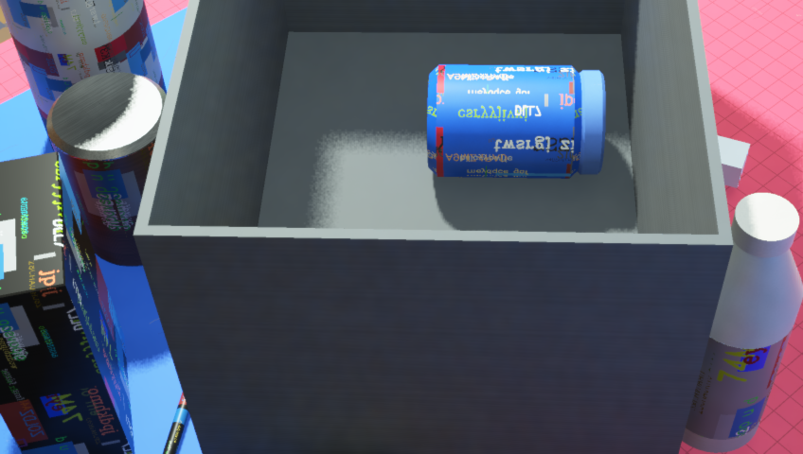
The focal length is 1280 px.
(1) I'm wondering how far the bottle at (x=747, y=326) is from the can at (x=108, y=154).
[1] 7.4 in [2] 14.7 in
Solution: [2] 14.7 in
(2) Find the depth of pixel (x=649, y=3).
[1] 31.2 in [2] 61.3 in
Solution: [1] 31.2 in
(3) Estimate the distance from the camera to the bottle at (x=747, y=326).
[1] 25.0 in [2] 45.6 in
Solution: [1] 25.0 in
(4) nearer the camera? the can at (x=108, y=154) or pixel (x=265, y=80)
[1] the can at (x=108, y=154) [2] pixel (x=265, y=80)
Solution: [1] the can at (x=108, y=154)
